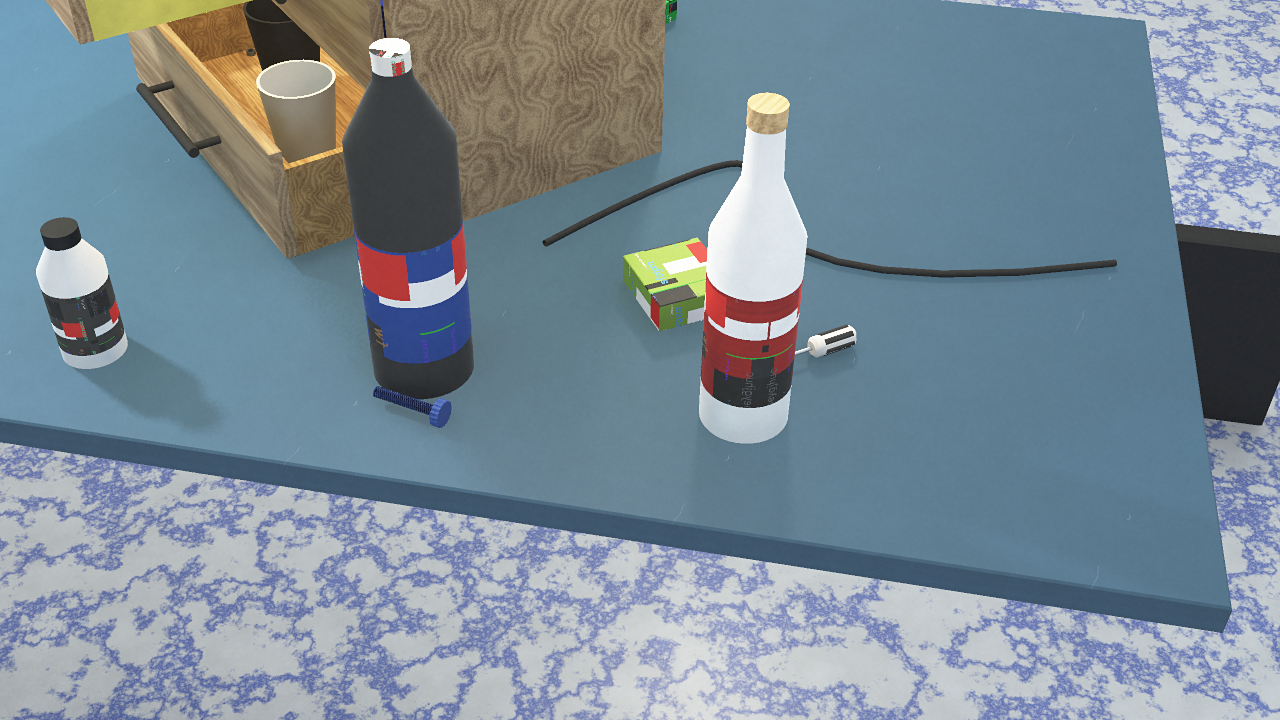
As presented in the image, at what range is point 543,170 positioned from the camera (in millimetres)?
1471

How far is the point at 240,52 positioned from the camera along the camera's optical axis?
1.674 m

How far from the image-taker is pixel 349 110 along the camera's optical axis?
1.579 m

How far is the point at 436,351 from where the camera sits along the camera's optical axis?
1.215 m

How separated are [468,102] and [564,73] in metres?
0.106

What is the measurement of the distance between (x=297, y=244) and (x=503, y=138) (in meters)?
0.223

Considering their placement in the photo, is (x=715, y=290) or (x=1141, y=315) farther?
(x=1141, y=315)

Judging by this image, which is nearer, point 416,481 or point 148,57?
point 416,481

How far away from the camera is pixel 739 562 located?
2.254m

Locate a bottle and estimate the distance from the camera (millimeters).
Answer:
(79, 297), 1221 millimeters

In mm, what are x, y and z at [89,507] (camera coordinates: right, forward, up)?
(-882, 2325, -236)

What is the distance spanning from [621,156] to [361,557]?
3.235ft

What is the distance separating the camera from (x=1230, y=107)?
131.34 inches

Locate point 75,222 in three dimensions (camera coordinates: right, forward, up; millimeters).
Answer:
(-471, 1211, 115)

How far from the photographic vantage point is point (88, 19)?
1137 millimetres

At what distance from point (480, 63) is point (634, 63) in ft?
0.594

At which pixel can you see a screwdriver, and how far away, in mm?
(830,341), 1284 mm

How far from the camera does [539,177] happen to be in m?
1.473
